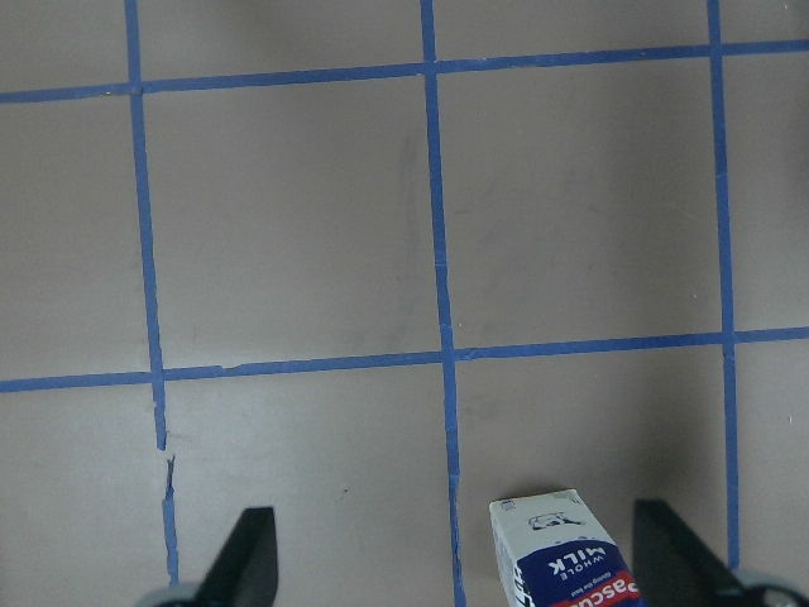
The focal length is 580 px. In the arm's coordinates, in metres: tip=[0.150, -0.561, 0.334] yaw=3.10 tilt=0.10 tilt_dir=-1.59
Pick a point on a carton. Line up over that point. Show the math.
Carton: at (560, 559)
Where the gripper would land: (424, 376)
Offset right in the picture ≈ 0.082 m
Offset up in the picture ≈ -0.106 m
Picture right, in the arm's axes = (cos(yaw), sin(yaw)) = (cos(3.10), sin(3.10)) = (-0.999, 0.042)
Picture up, in the arm's axes = (-sin(yaw), cos(yaw)) = (-0.042, -0.999)
Move = offset right · picture right + offset up · picture up = 0.082 · (-0.999, 0.042) + (-0.106) · (-0.042, -0.999) = (-0.077, 0.109) m
Goal = tip + move = (0.150, -0.561) + (-0.077, 0.109) = (0.073, -0.452) m
Distance to move = √((-0.077)² + 0.109²) = 0.133 m
Already lined up (within 0.02 m)? 0.133 ≥ 0.02, so no
